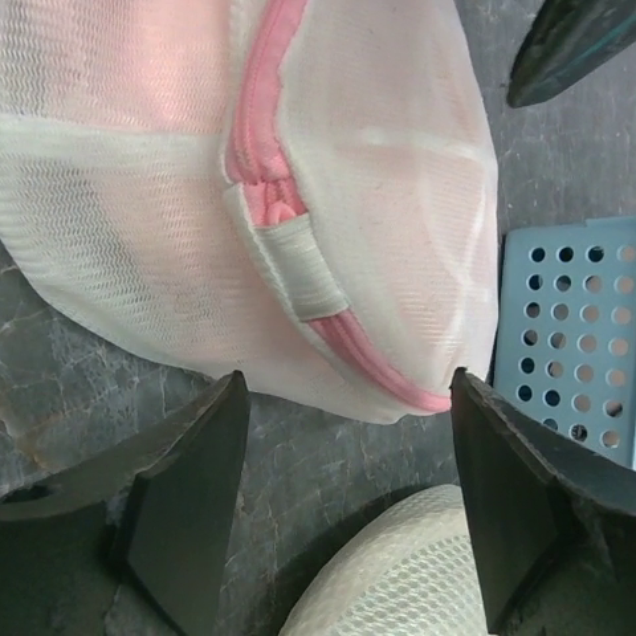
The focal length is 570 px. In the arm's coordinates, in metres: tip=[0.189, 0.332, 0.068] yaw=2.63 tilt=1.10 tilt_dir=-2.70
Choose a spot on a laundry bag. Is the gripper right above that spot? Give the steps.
Laundry bag: at (227, 151)
Spot straight below the gripper: (336, 382)
Error right in the picture ≈ -0.031 m
Error up in the picture ≈ 0.056 m
Picture right, in the arm's axes = (cos(yaw), sin(yaw)) = (cos(2.63), sin(2.63)) = (-0.872, 0.490)
Picture up, in the arm's axes = (-sin(yaw), cos(yaw)) = (-0.490, -0.872)
Move = error right · picture right + error up · picture up = -0.031 · (-0.872, 0.490) + 0.056 · (-0.490, -0.872) = (0.000, -0.064) m
New position = tip + move = (0.189, 0.332) + (0.000, -0.064) = (0.189, 0.268) m
Distance to move = √(0.000² + (-0.064)²) = 0.064 m
Lined up (within 0.02 m)? 0.064 ≥ 0.02, so no
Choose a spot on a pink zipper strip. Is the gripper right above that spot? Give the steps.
Pink zipper strip: at (257, 166)
Spot straight below the gripper: (336, 382)
Error right in the picture ≈ -0.028 m
Error up in the picture ≈ 0.052 m
Picture right, in the arm's axes = (cos(yaw), sin(yaw)) = (cos(2.63), sin(2.63)) = (-0.872, 0.490)
Picture up, in the arm's axes = (-sin(yaw), cos(yaw)) = (-0.490, -0.872)
Move = error right · picture right + error up · picture up = -0.028 · (-0.872, 0.490) + 0.052 · (-0.490, -0.872) = (-0.001, -0.059) m
New position = tip + move = (0.189, 0.332) + (-0.001, -0.059) = (0.188, 0.273) m
Distance to move = √((-0.001)² + (-0.059)²) = 0.059 m
Lined up (within 0.02 m)? 0.059 ≥ 0.02, so no
